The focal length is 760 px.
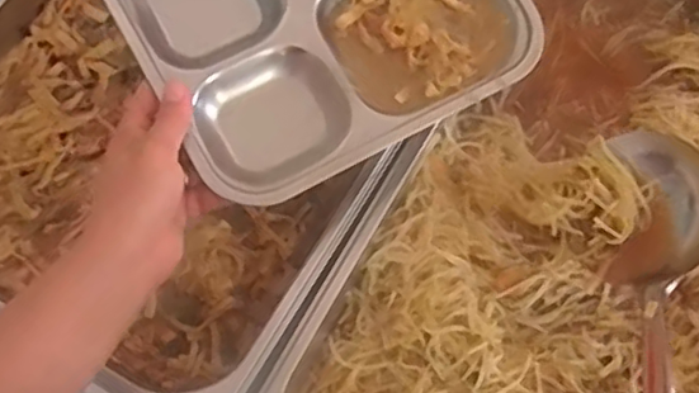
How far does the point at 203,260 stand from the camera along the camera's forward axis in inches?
21.71

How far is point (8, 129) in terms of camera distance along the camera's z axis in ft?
1.93

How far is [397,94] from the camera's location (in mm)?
503

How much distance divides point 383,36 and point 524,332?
0.807 feet

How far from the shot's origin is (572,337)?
0.57 m

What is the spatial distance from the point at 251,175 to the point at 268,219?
0.302ft

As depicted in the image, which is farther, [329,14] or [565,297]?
[565,297]

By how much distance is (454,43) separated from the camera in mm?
514

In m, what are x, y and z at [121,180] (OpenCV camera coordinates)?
(-0.127, -0.008, 0.426)

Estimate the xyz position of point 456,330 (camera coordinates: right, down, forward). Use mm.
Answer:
(78, 98, 550)

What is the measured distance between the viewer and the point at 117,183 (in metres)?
0.43

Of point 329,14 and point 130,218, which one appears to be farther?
point 329,14

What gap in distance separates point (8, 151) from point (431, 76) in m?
0.32

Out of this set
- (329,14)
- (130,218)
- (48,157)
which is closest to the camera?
(130,218)

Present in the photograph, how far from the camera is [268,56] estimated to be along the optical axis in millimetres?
493

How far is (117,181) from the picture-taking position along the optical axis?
1.403 feet

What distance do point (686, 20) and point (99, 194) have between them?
0.52 metres

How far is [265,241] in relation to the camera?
0.57 metres

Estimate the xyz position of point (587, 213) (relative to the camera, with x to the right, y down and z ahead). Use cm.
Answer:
(17.2, 1.3, 54.7)

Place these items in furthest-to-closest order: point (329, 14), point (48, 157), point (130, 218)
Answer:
1. point (48, 157)
2. point (329, 14)
3. point (130, 218)

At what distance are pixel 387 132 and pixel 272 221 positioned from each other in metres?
0.13

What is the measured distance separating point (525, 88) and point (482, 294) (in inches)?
7.44
